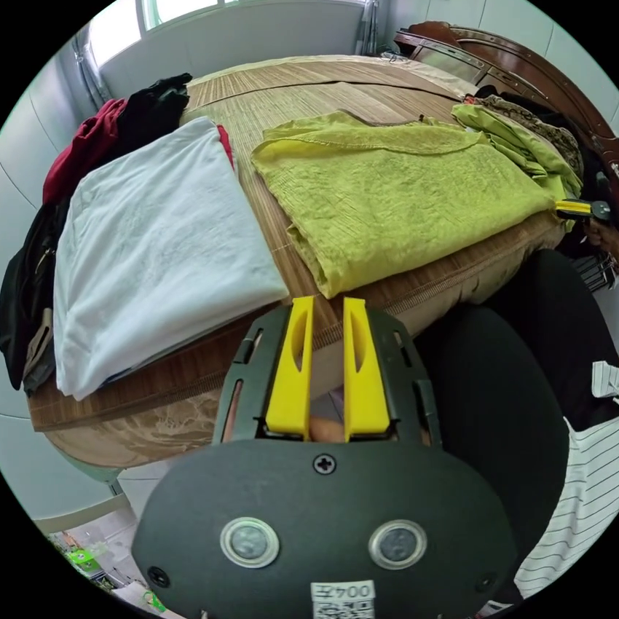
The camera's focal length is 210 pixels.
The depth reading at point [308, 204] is 0.281m.
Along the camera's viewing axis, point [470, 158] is 0.350m out.
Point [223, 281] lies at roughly 0.197m from the camera.
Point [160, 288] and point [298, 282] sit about 0.169m from each other.
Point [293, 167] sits 0.315m from the camera.
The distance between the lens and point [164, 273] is 0.206m.
